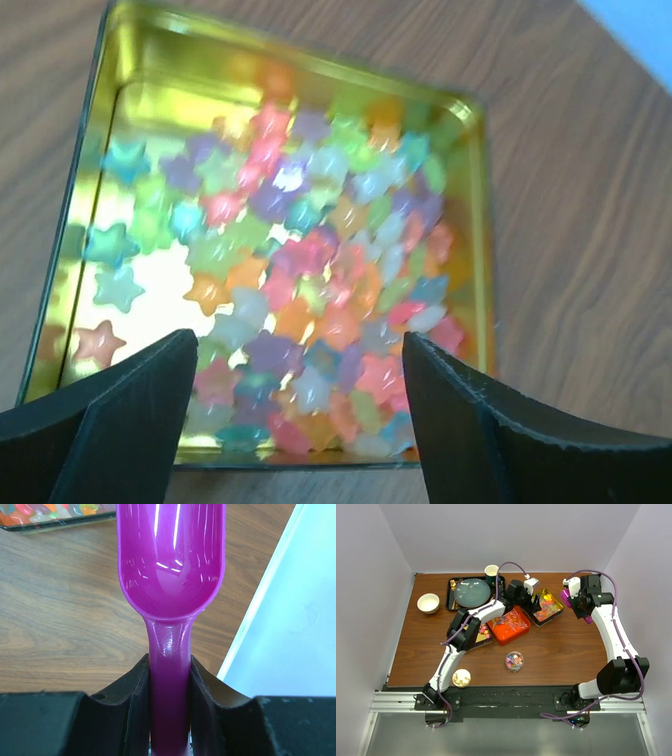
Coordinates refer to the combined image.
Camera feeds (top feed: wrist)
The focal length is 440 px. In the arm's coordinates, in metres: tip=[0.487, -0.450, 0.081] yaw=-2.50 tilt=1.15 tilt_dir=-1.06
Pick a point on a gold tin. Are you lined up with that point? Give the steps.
Gold tin: pixel (282, 68)
Where the gripper would land, going straight down: (272, 352)
Error right in the picture ≈ -0.004 m
Error up in the picture ≈ 0.130 m
Picture right, in the arm's axes = (cos(yaw), sin(yaw)) = (cos(-2.50), sin(-2.50)) = (-0.801, -0.598)
Picture up, in the arm's axes = (-sin(yaw), cos(yaw)) = (0.598, -0.801)
Move = error right × picture right + error up × picture up = -0.004 × (-0.801, -0.598) + 0.130 × (0.598, -0.801) = (0.081, -0.102) m
New position = tip + move = (0.487, -0.450) + (0.081, -0.102) = (0.568, -0.552) m
Distance to move = √(0.081² + (-0.102)²) = 0.130 m
Lined up (within 0.02 m)? 0.130 ≥ 0.02, so no
